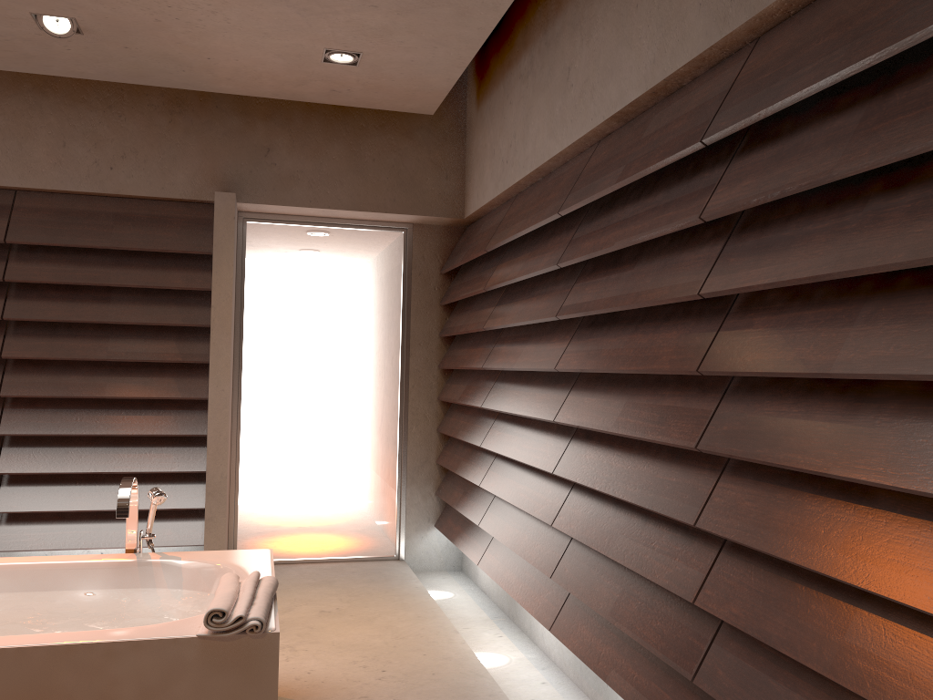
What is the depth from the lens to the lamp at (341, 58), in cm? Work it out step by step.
Edge pixels: (323, 55), (359, 59)
Actual size across the view ≈ 16.1 cm
Size in pixels = √((359 - 323)² + (59 - 55)²) = 36 px
Focal length ≈ 810 px
Distance from the camera = focal length · actual size / size in pixels = 810 · 16.1 / 36 = 362.3 cm
